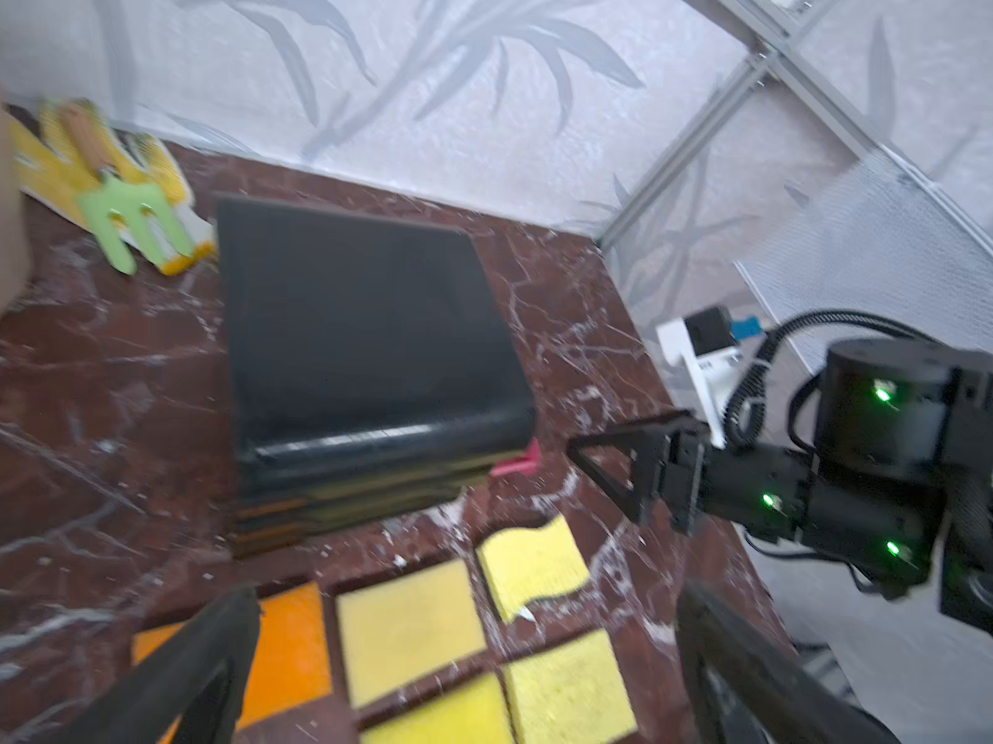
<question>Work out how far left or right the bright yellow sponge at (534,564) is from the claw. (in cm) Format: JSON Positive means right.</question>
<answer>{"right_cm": 7.1}</answer>
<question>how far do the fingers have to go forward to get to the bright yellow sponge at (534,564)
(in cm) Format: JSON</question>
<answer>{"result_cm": 22.7}</answer>
